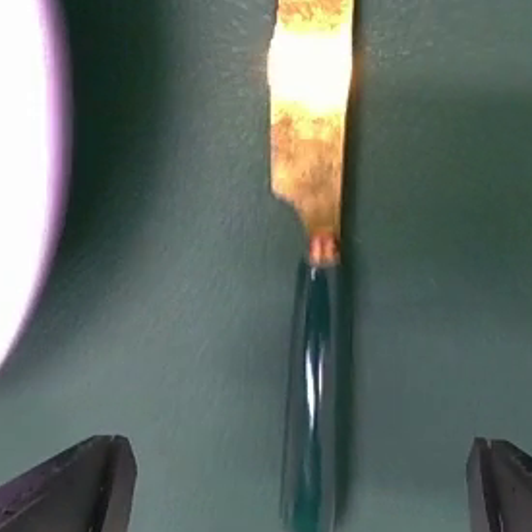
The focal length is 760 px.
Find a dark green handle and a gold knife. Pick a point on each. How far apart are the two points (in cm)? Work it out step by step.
Dark green handle: pixel (312, 445), depth ≈ 19.1 cm
Gold knife: pixel (312, 43), depth ≈ 15.1 cm
Difference in the image plane ≈ 8.5 cm
Depth difference = 19.1 - 15.1 = 4.0 cm
Straight-line distance = √(difference in the image plane² + depth difference²) = √(8.5² + 4.0²) = 9.4 cm
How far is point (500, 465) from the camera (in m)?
0.13
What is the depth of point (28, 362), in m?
0.20
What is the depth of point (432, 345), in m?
0.18
